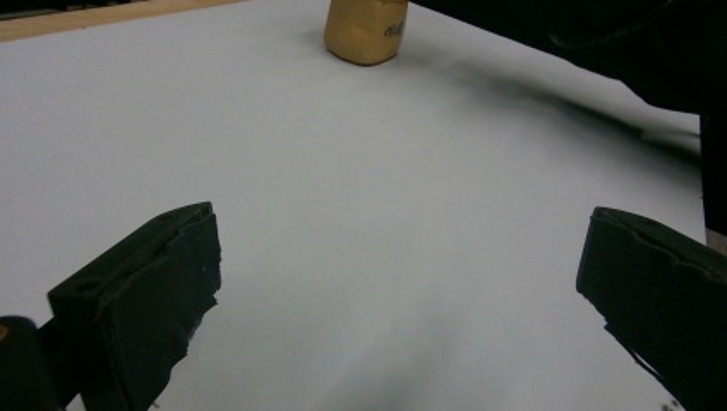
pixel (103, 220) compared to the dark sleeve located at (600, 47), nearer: Pixel (103, 220).
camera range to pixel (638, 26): 30 cm.
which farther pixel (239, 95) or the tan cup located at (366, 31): The tan cup located at (366, 31).
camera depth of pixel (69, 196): 19 cm.
